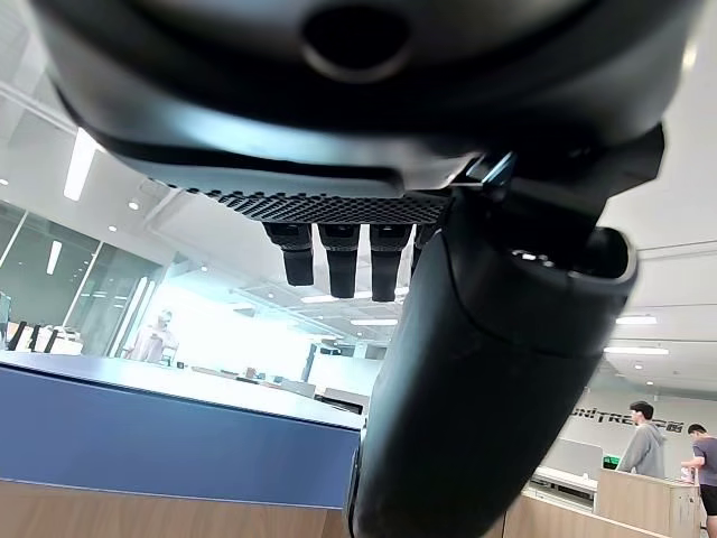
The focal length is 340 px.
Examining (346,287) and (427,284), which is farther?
(346,287)

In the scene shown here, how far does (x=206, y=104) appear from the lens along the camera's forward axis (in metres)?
0.050

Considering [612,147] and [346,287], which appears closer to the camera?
[612,147]

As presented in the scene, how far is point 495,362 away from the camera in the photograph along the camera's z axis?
6.2cm

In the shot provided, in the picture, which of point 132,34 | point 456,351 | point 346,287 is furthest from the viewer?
point 346,287

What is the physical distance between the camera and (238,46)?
0.045 m

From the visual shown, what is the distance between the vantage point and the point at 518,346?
0.059 metres

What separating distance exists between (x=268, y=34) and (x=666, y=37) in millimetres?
51

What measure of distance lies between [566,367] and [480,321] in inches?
0.71

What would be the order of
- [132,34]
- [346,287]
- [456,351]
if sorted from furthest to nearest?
1. [346,287]
2. [456,351]
3. [132,34]

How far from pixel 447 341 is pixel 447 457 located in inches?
0.97

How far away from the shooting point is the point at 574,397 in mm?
66

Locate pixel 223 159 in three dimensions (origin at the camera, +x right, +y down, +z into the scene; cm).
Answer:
(-2.7, -2.2, 6.0)

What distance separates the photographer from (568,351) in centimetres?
5.9

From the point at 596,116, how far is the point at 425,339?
0.046 meters

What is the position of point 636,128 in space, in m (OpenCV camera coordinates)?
(0.041, -0.024, 0.053)

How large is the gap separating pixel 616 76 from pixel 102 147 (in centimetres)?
8.2

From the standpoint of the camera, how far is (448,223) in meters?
0.065

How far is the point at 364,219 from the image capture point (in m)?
0.096

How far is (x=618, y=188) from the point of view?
0.197 feet

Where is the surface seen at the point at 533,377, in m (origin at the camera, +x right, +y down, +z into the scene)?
(0.029, 0.017, 0.061)
